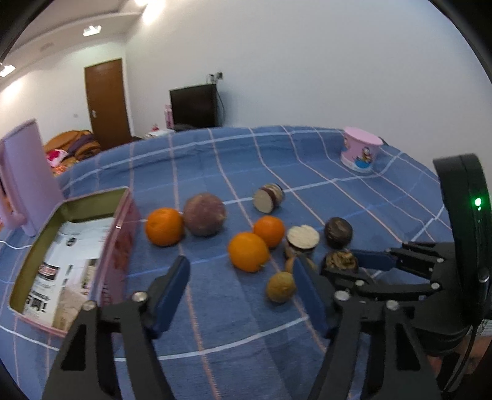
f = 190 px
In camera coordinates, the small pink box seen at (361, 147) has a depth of 33.0cm.
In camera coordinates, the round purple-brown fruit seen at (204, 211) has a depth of 19.1cm.
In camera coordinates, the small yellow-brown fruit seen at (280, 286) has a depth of 13.8cm.
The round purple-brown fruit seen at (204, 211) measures 4.7cm across.
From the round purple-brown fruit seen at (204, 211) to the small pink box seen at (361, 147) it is 35.7cm.
